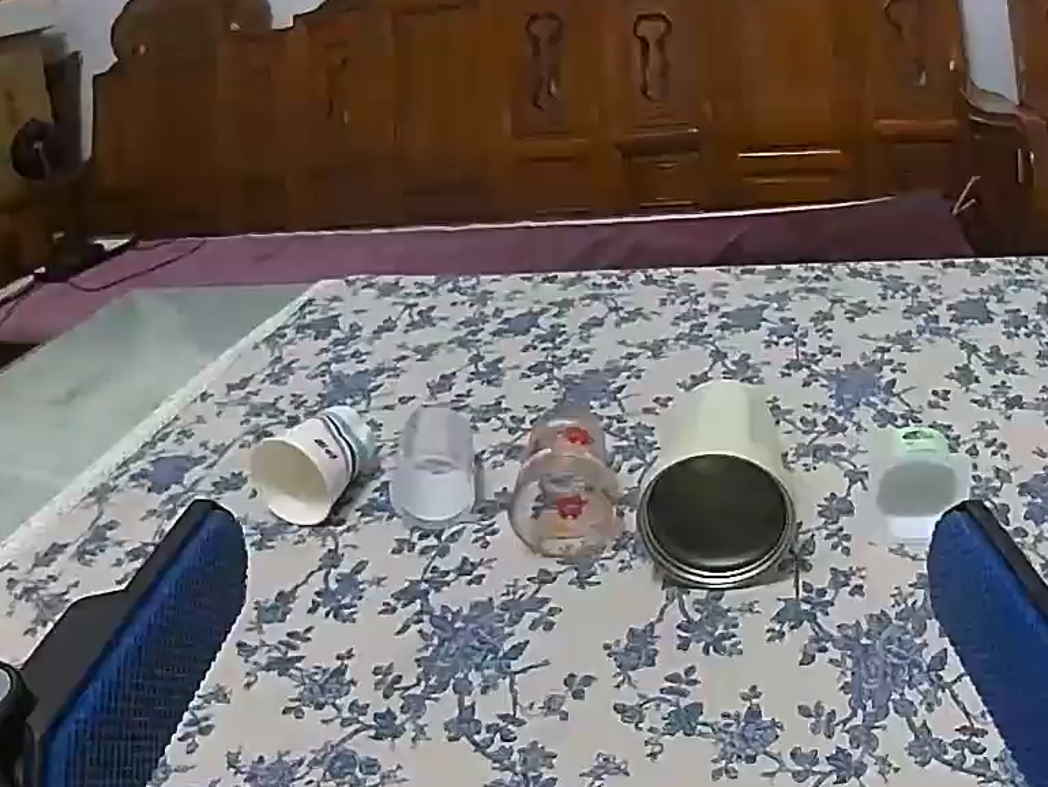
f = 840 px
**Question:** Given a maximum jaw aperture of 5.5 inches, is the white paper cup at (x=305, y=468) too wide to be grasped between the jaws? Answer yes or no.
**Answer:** no

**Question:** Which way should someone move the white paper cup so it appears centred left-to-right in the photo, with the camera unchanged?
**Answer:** right

